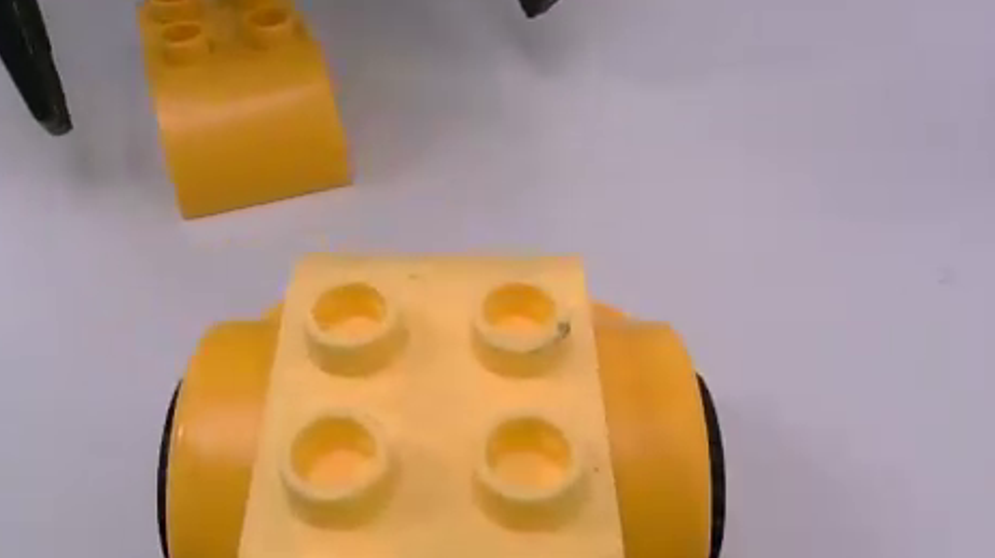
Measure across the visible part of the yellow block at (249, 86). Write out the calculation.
Physical span ≈ 3.1 cm
Edge pixels: (155, 107), (326, 69)
Span in pixels = √((326 - 155)² + (107 - 69)²) = 175 px
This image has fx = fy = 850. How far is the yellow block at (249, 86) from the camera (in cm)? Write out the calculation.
Depth = focal length × physical span / span in pixels = 850 × 3.1 / 175 = 15.1 cm
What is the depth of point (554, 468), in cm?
7.3
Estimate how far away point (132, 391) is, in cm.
13.2
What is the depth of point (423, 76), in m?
0.19
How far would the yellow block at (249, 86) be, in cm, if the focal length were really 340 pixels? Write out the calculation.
Depth = focal length × physical span / span in pixels = 340 × 3.1 / 175 = 6.0 cm
